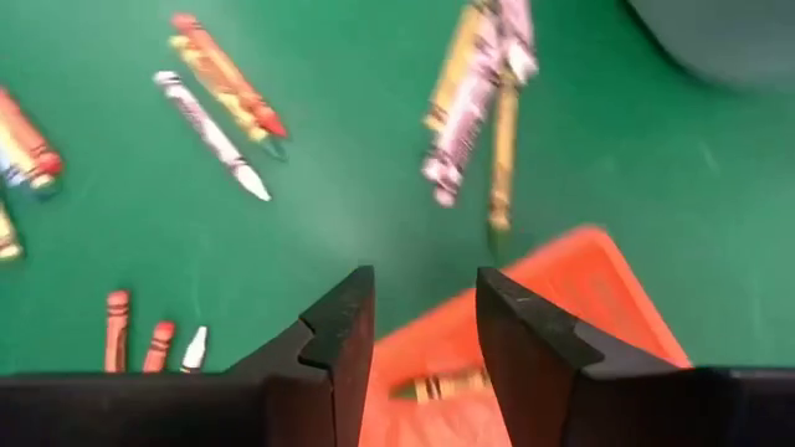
[request] Give the lateral move that would center the gripper on the yellow crayon @ column 462, row 45.
[reply] The left/right gap between the gripper fingers and the yellow crayon @ column 462, row 45 measures 23 mm right.
[request] Is moving up or moving down in the wrist cam view what aims the gripper at the yellow crayon @ column 462, row 45?
[reply] To point straight at the yellow crayon @ column 462, row 45, the robot's hand shifts in its camera picture up.
[request] How far ahead, along the approach direction, is the yellow crayon @ column 462, row 45 from the gripper fingers?
[reply] Along the tool axis, the yellow crayon @ column 462, row 45 sits beyond the tool tip by 127 mm.
